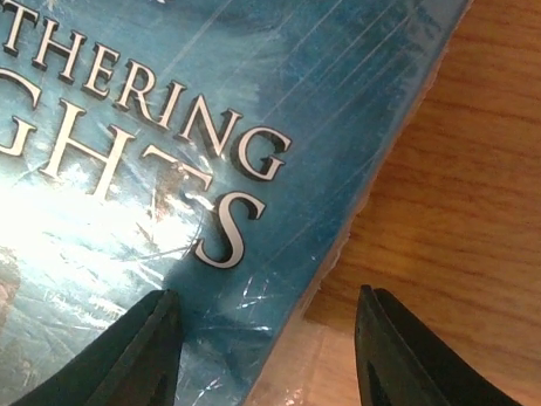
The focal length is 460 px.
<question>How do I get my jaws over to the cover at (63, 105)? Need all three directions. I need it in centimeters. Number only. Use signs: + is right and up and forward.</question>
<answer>[-4.2, 4.0, 1.6]</answer>
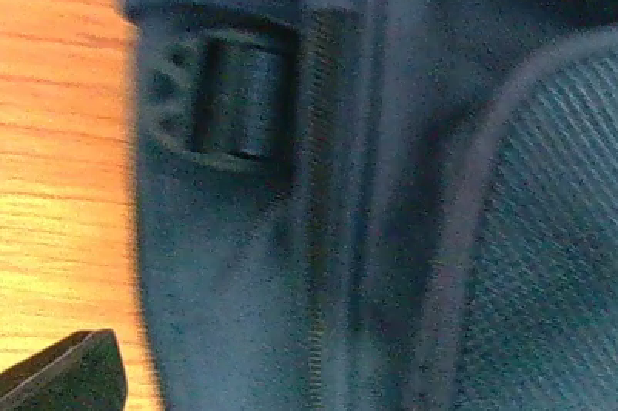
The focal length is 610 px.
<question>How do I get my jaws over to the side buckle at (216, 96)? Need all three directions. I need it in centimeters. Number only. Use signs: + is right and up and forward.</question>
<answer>[-4.3, 2.4, 6.1]</answer>
